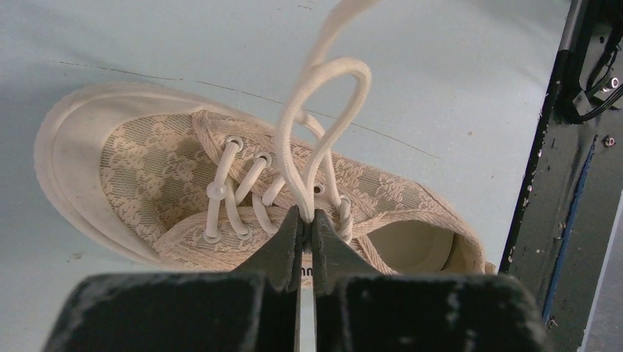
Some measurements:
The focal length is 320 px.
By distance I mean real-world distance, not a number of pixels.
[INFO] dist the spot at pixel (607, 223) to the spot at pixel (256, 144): 14.5 inches
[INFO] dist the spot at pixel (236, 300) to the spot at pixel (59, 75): 8.1 inches
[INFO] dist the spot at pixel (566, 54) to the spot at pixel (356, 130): 8.8 inches
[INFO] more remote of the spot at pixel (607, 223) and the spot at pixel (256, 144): the spot at pixel (607, 223)
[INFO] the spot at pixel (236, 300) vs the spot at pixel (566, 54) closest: the spot at pixel (236, 300)
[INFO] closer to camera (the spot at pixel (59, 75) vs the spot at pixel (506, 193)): the spot at pixel (59, 75)
